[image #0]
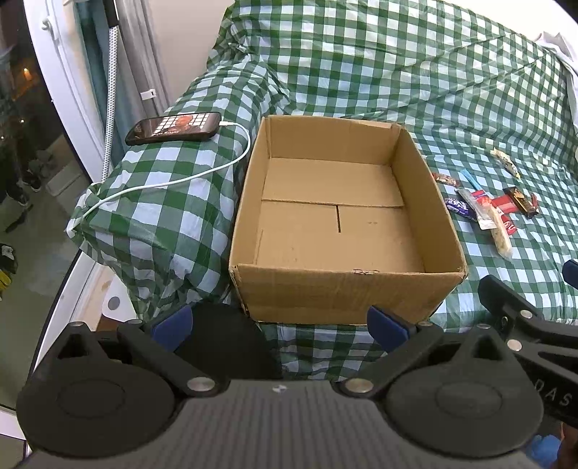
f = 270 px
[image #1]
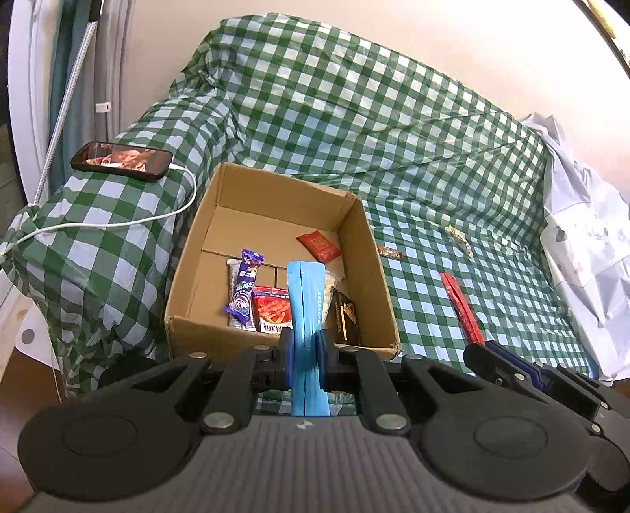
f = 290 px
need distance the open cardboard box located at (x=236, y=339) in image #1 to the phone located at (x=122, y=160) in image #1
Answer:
30 cm
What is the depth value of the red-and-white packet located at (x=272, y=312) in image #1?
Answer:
42 cm
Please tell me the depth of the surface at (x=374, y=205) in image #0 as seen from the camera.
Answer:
46 cm
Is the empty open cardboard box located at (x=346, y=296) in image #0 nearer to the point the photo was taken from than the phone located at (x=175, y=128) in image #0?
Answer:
yes
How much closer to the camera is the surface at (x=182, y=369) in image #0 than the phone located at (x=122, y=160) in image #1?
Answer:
28 cm
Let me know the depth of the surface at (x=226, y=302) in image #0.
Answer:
39 cm
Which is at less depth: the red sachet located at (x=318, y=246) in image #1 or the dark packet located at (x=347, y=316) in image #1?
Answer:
the dark packet
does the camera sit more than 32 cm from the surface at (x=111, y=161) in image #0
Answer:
yes
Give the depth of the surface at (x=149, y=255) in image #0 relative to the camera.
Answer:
29 cm
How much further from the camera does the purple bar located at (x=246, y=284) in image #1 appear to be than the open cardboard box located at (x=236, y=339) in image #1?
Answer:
12 cm
